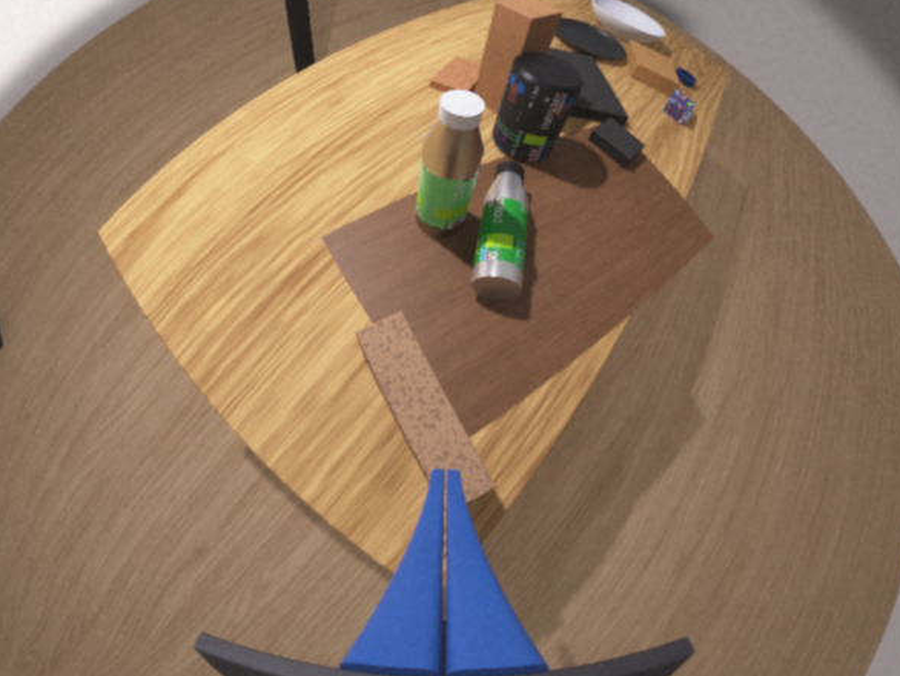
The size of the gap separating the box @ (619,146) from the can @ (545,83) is 0.062 m.
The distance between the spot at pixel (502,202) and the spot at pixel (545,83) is 0.125 m.
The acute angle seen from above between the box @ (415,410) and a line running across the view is 62°.
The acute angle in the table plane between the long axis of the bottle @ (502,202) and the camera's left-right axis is 80°.
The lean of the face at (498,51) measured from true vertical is 0°.
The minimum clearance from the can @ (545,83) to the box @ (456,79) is 0.061 m.
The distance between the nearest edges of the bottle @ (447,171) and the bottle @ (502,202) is 0.014 m.
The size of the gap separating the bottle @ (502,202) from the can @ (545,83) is 0.040 m.
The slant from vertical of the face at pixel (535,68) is 89°.
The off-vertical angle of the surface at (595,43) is 89°.
